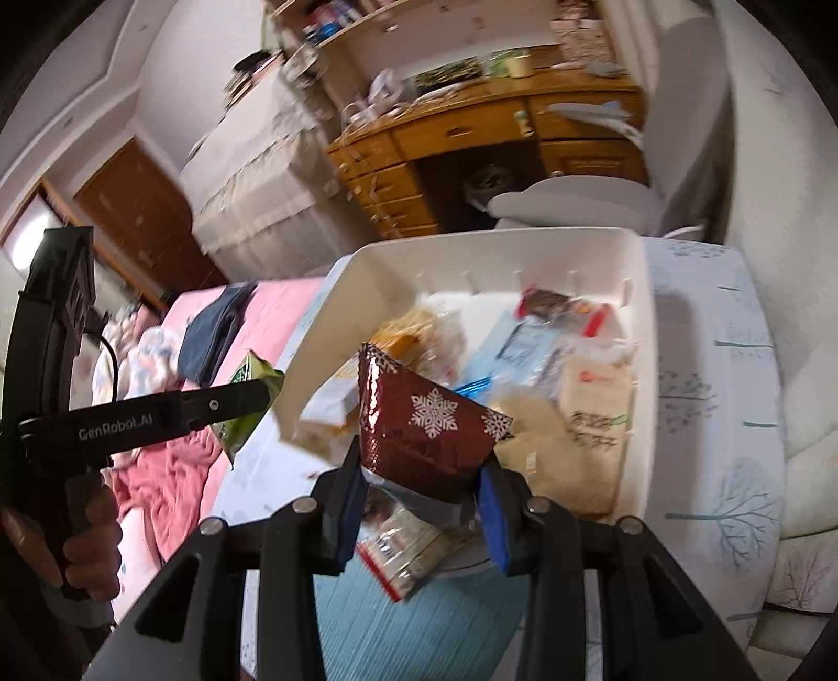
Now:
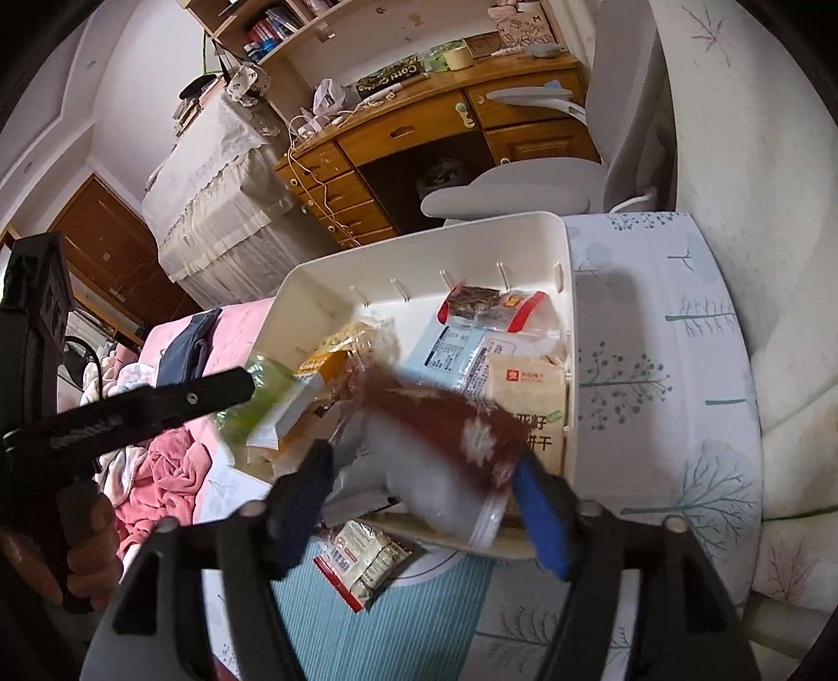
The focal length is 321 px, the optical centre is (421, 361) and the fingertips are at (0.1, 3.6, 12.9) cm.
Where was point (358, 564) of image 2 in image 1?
[405, 553]
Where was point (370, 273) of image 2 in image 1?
[442, 262]
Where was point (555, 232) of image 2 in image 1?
[630, 249]
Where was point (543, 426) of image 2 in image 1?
[610, 428]
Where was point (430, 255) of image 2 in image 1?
[507, 254]
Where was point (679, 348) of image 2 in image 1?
[724, 371]
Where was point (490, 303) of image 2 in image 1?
[563, 308]
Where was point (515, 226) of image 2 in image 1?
[593, 238]
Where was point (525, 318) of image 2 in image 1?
[597, 326]
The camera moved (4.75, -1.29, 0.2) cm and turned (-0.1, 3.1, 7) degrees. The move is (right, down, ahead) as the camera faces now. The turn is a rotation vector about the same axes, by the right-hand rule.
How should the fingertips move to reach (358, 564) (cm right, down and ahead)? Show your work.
Same point in image 1: (405, 553)
Lens distortion: too large to triangulate
Estimated depth: about 23.3 cm
Right of the camera: about -5.4 cm
Down from the camera: about 17.6 cm
From the fingertips = (right, down, depth) - fingertips = (-5.4, 17.6, 23.3) - (0.1, 3.6, 12.9) = (-5.5, 14.0, 10.4) cm
Between the fingers? no
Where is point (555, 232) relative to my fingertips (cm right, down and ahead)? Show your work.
Same point in image 1: (630, 249)
Lens distortion: too large to triangulate
Estimated depth: about 22.7 cm
Right of the camera: about 10.8 cm
Down from the camera: about -10.3 cm
From the fingertips = (right, down, depth) - fingertips = (10.8, -10.3, 22.7) - (0.1, 3.6, 12.9) = (10.7, -13.9, 9.8) cm
Between the fingers? no
